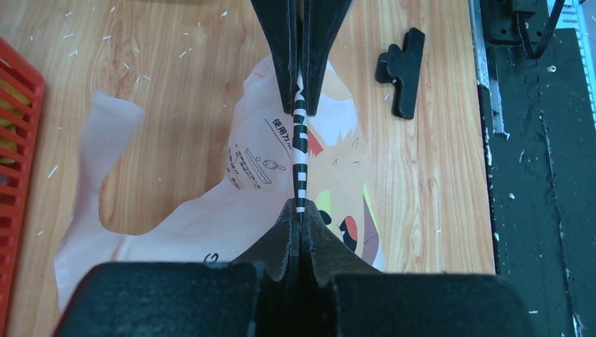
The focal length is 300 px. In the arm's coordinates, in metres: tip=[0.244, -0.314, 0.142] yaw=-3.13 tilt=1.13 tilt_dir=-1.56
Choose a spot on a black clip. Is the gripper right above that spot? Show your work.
Black clip: pixel (398, 64)
Where the gripper would land: (300, 206)
Offset right in the picture ~ 0.096 m
Offset up in the picture ~ 0.157 m
Picture right, in the arm's axes = (cos(yaw), sin(yaw)) = (cos(-3.13), sin(-3.13)) = (-1.000, -0.012)
Picture up, in the arm's axes = (-sin(yaw), cos(yaw)) = (0.012, -1.000)
Move = offset right * picture right + offset up * picture up = 0.096 * (-1.000, -0.012) + 0.157 * (0.012, -1.000) = (-0.094, -0.158) m
Target = tip + move = (0.244, -0.314) + (-0.094, -0.158) = (0.150, -0.472) m
Distance to move = sqrt((-0.094)**2 + (-0.158)**2) = 0.184 m
Lined up (within 0.02 m)? 0.184 >= 0.02, so no
